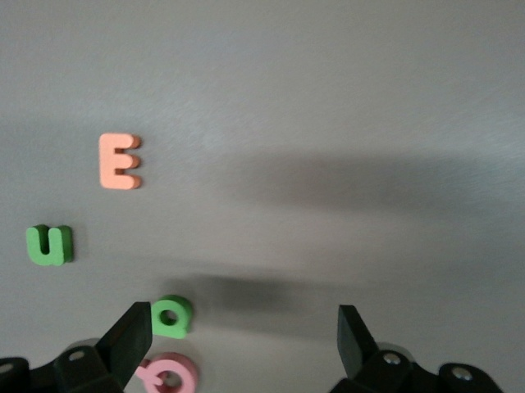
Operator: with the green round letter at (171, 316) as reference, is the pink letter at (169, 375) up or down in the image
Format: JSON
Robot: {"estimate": "down"}
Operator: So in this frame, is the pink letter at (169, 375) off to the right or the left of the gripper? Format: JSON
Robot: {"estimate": "left"}
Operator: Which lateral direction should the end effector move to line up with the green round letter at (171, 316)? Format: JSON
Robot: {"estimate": "left"}
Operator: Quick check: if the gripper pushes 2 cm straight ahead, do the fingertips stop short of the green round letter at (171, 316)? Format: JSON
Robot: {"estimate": true}
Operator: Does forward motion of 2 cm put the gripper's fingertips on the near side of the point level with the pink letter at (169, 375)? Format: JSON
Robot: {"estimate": true}
